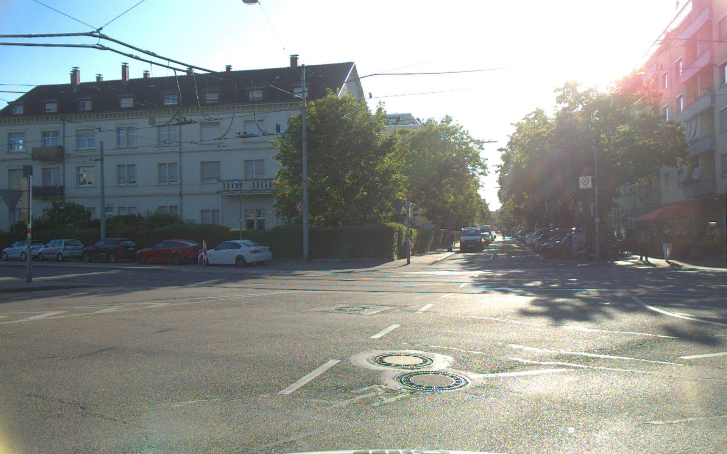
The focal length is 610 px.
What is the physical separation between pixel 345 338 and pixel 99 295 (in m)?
10.0

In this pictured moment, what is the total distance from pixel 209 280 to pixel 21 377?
15.2 metres

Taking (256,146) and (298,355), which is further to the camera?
(256,146)

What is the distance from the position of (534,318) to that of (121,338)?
665cm

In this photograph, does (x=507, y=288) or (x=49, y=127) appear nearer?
(x=507, y=288)

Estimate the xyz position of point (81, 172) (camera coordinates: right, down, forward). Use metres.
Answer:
(-28.53, -4.80, 60.65)

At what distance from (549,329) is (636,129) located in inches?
1076

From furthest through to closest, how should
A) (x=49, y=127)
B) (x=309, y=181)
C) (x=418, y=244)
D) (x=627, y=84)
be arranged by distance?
(x=49, y=127) > (x=418, y=244) > (x=309, y=181) > (x=627, y=84)

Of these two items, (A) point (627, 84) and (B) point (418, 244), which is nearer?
(A) point (627, 84)

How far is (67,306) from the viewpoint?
13.4 meters

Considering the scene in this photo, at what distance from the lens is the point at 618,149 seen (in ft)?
109

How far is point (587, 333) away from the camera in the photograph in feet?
29.8

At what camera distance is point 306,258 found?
34.4 m

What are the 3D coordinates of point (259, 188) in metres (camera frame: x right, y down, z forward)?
(-9.79, -2.97, 54.73)

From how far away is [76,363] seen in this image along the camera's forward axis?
6936 millimetres

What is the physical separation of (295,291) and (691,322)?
9575 mm

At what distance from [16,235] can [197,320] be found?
4794 cm

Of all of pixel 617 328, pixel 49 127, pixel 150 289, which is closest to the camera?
pixel 617 328

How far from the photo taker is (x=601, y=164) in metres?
33.3

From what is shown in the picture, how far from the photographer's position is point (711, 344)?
321 inches

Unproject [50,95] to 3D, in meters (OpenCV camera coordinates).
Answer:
(-34.66, -13.22, 66.51)

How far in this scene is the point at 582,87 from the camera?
36.8m

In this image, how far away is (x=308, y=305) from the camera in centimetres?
1259
